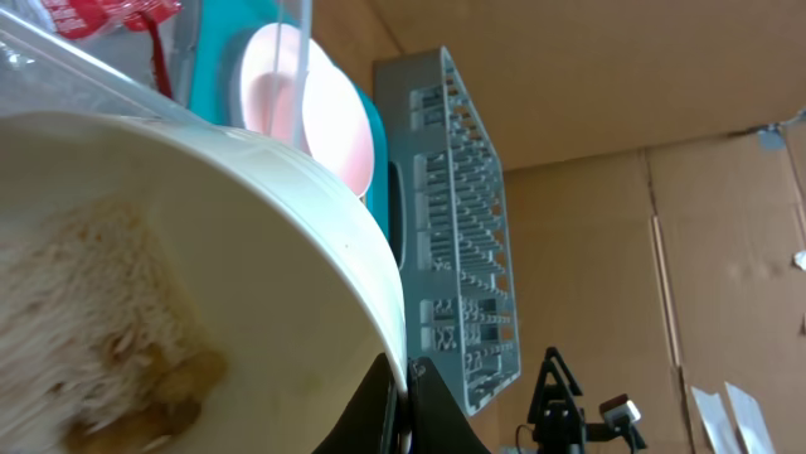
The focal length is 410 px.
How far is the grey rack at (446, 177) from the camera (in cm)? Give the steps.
True size ≈ 47.3 cm
Edges: (429, 52), (470, 414)
Size in pixels = sqrt((470 - 429)^2 + (414 - 52)^2) = 364 px
Depth = focal length * true size / size in pixels = 410 * 47.3 / 364 = 53.3 cm
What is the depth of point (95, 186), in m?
0.110
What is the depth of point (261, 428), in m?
0.136
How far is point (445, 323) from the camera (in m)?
0.480
